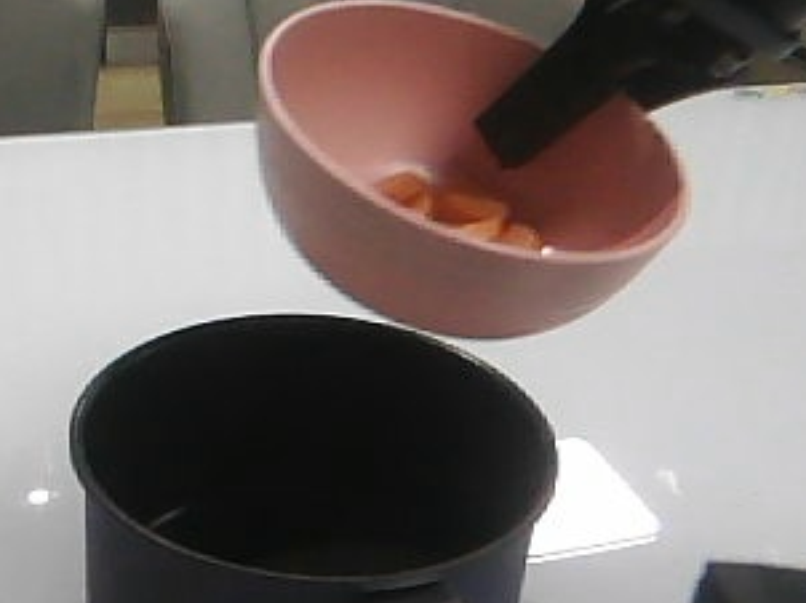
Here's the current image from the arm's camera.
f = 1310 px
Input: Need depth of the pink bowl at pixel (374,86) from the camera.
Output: Around 44.0 centimeters
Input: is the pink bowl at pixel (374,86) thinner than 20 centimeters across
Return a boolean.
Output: True
